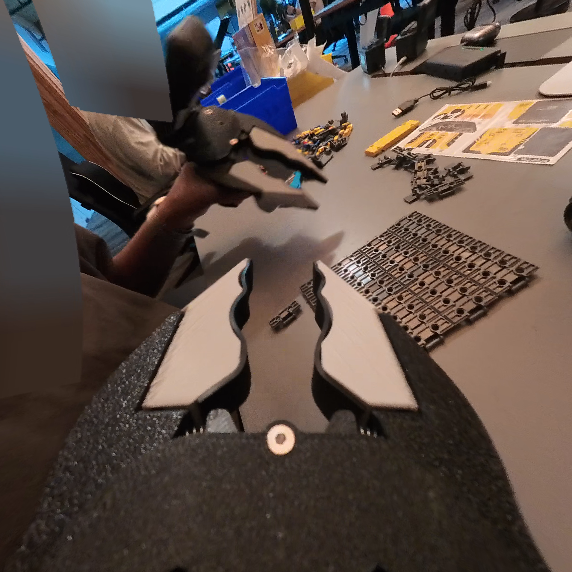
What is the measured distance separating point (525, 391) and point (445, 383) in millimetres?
129

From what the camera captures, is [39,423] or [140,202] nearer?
[39,423]

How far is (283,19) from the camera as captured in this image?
10.895 ft

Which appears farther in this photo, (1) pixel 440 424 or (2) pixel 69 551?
(1) pixel 440 424

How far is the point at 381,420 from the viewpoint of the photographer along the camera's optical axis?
0.198ft

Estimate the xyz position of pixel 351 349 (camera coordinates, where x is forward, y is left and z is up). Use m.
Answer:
(0.078, -0.021, -0.021)

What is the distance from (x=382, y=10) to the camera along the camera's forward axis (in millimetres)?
2678

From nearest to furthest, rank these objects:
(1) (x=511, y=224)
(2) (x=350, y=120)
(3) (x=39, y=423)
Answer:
(3) (x=39, y=423), (1) (x=511, y=224), (2) (x=350, y=120)

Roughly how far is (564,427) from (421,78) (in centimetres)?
63.5

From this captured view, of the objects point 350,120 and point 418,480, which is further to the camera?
point 350,120

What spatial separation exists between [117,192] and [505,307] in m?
1.363

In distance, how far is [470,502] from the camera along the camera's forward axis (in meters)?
0.043

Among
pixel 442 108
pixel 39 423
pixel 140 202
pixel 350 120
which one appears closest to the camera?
pixel 39 423

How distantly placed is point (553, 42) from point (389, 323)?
2.010ft

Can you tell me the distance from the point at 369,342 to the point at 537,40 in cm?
65.5

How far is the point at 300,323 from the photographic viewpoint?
0.242 metres

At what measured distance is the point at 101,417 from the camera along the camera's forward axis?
6.0cm

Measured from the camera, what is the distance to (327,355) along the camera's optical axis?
76 millimetres

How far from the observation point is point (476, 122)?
0.327 meters

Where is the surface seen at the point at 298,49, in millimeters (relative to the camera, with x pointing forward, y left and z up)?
(709, -39, 693)

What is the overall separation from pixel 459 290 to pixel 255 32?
109.3 cm

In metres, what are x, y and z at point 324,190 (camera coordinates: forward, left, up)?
(0.381, -0.062, 0.151)

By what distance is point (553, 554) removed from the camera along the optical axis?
10.7 centimetres
